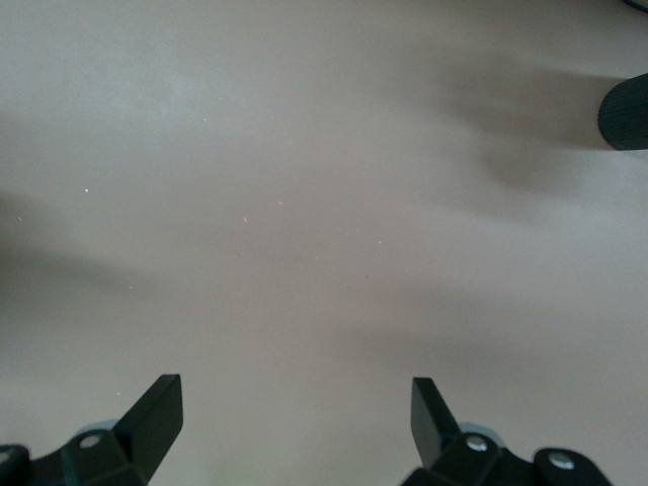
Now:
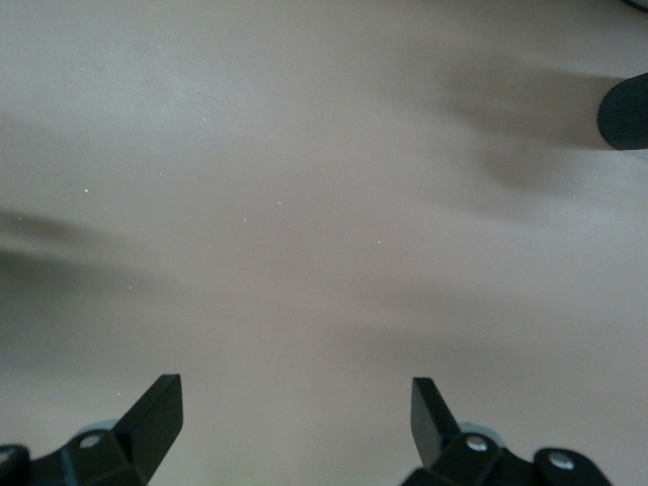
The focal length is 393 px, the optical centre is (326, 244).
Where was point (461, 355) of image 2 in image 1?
[461, 356]
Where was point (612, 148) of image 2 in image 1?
[612, 148]
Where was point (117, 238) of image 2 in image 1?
[117, 238]
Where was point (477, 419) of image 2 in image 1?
[477, 419]
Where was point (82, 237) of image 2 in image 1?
[82, 237]
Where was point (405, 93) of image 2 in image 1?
[406, 93]
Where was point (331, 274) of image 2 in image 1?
[332, 275]
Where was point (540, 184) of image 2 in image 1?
[540, 185]
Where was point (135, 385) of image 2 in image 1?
[134, 385]
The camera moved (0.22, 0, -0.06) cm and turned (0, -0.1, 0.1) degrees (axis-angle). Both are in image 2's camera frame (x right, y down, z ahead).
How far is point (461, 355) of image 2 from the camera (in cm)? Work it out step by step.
Match in image 1: (461, 356)
Lens distortion: small
Corrected for the turn = (461, 356) rotated by (0, 0.1, -0.1) degrees = (462, 356)
Disparity in x = 462 − 461 = 1 px, too small to triangulate
Depth ≈ 59.3 cm
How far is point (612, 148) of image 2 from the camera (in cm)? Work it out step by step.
Match in image 1: (612, 148)
Lens distortion: small
Corrected for the turn = (612, 148) rotated by (0, 0.1, -0.1) degrees = (613, 147)
Disparity in x = 613 − 612 = 1 px, too small to triangulate
Depth ≈ 54.5 cm
